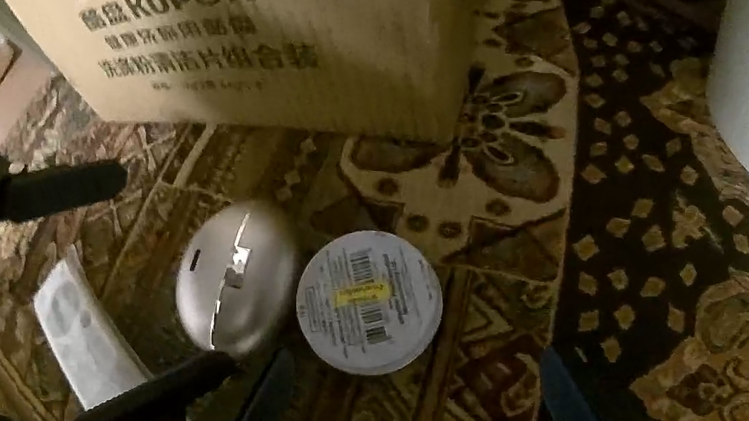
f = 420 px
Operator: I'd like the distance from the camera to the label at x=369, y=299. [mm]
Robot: around 136 millimetres
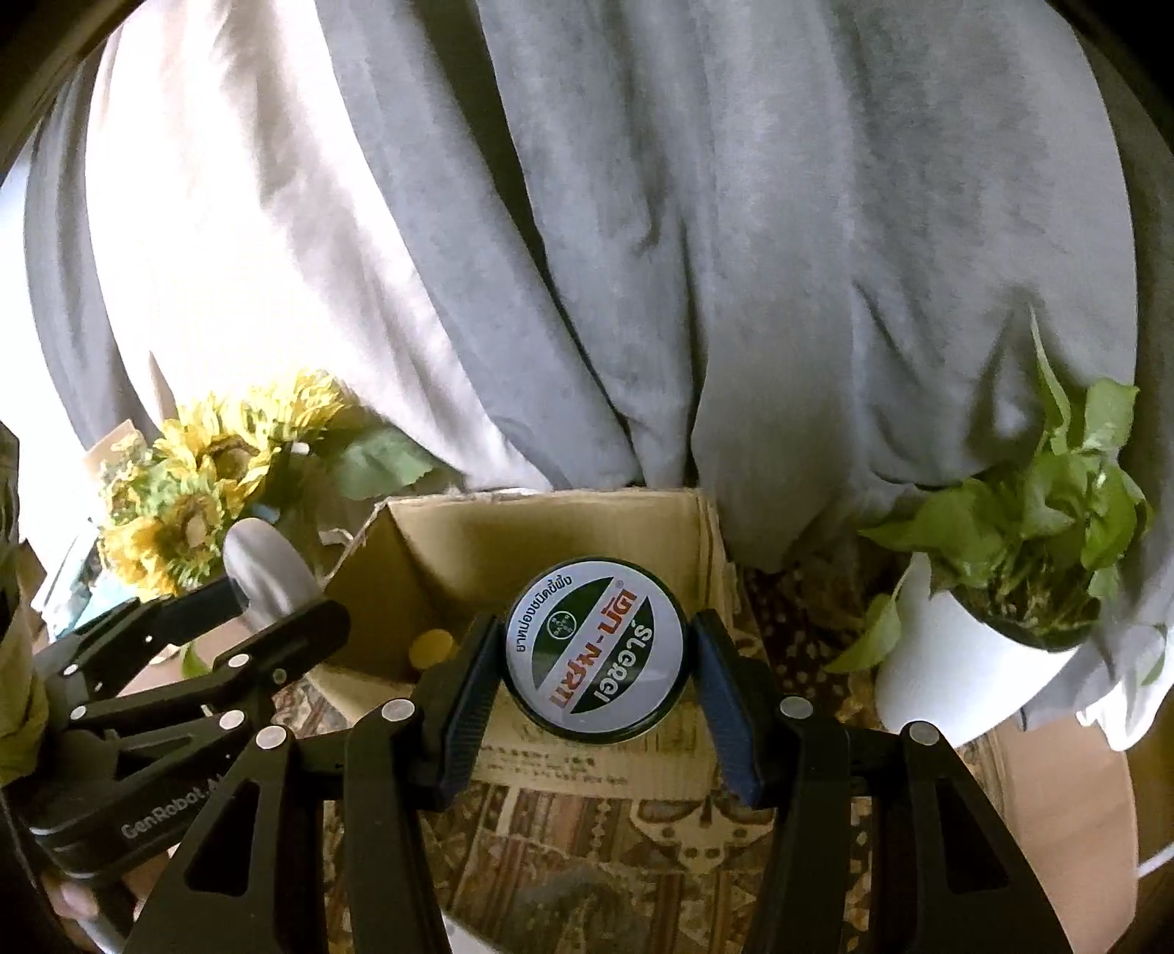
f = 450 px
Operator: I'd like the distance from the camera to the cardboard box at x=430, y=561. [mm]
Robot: around 339 millimetres
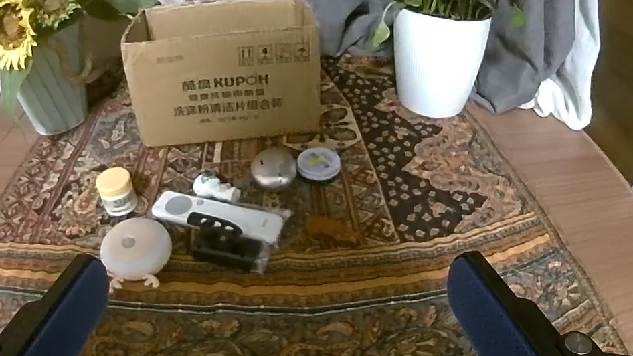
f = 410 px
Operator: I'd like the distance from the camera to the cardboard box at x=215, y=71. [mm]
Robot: around 470 millimetres
